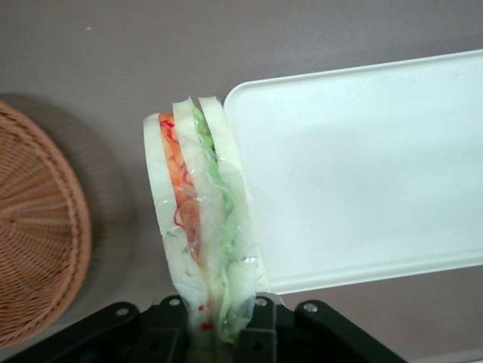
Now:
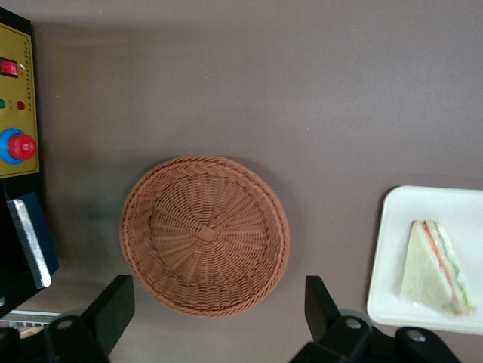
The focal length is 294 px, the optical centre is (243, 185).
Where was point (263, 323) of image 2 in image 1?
hidden
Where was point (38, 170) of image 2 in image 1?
out of view
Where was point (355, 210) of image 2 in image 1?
hidden
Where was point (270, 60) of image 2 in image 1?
out of view
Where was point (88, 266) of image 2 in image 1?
out of view
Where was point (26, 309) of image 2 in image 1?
out of view
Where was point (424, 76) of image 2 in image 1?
out of view
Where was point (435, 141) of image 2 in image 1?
[271, 12]
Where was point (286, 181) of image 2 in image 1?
[82, 116]
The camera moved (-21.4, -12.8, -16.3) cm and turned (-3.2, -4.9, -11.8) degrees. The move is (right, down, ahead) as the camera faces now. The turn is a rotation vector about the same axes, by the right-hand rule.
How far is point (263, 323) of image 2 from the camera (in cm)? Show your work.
In image 1: hidden, so can't triangulate
Depth by eye ≈ 58.1 cm
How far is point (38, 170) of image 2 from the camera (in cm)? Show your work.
In image 1: out of view, so can't triangulate
Depth by eye ≈ 52.8 cm
